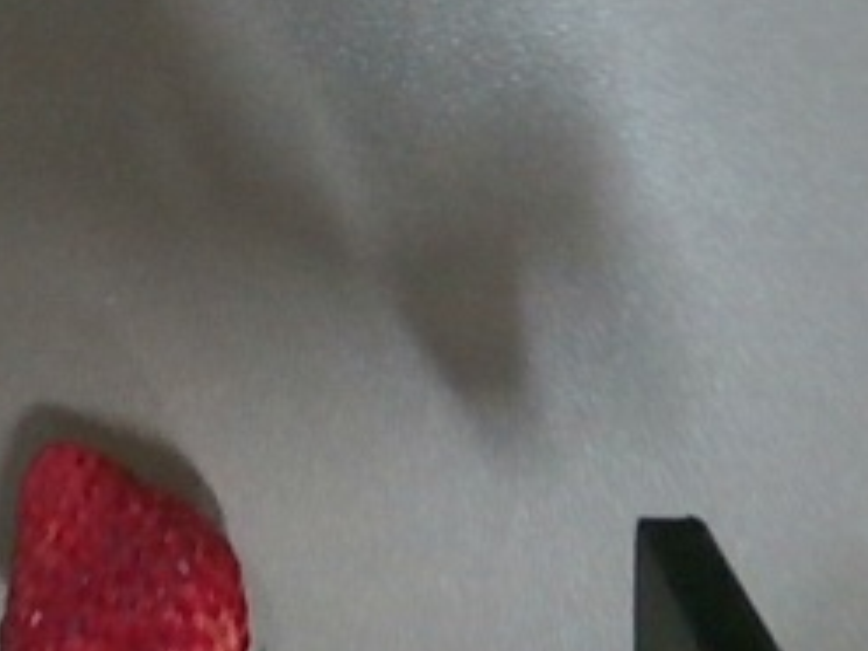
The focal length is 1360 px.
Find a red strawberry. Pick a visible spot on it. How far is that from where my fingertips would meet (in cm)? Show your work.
Where the fingertips would meet: pixel (245, 621), depth ≈ 16.4 cm
Red strawberry: pixel (127, 649), depth ≈ 15.7 cm
Ahead = object depth − fingertip depth = 15.7 − 16.4 = -0.7 cm
Right of the fingertips ≈ -1.3 cm
Down from the fingertips ≈ 0.1 cm
Distance = √(ahead² + right² + down²) = √((-0.7)² + (-1.3)² + 0.1²) = 1.5 cm
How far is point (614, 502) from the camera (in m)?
0.17
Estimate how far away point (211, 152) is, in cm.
16.3
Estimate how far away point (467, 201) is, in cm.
16.6
